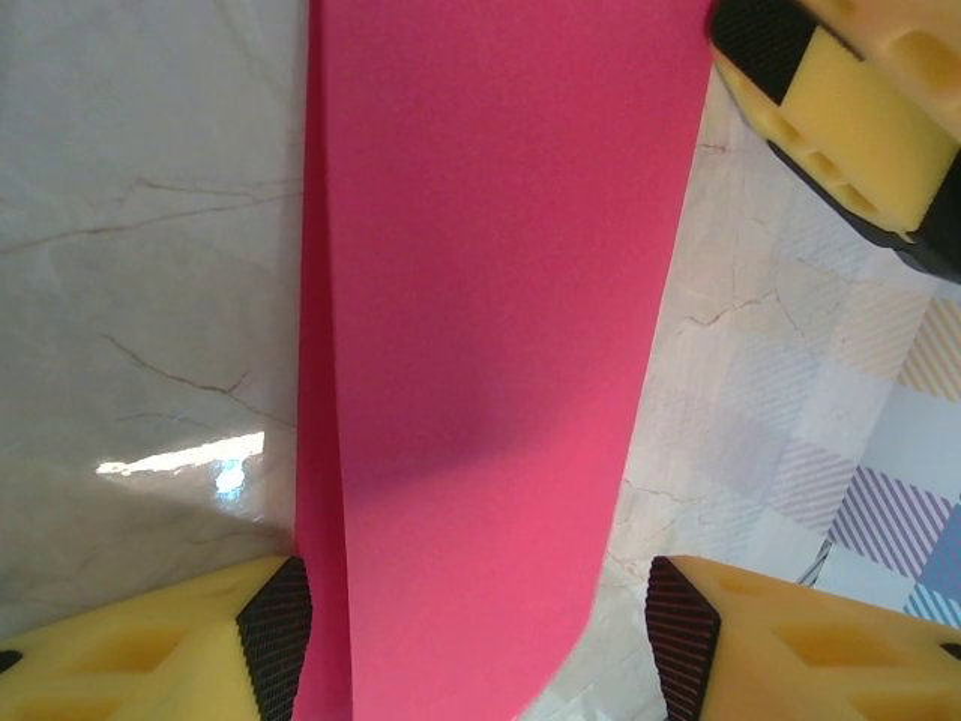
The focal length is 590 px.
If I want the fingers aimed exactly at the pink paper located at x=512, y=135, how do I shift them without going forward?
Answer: 6 mm to the right / 64 mm up
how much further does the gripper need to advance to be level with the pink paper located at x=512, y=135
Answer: 31 mm
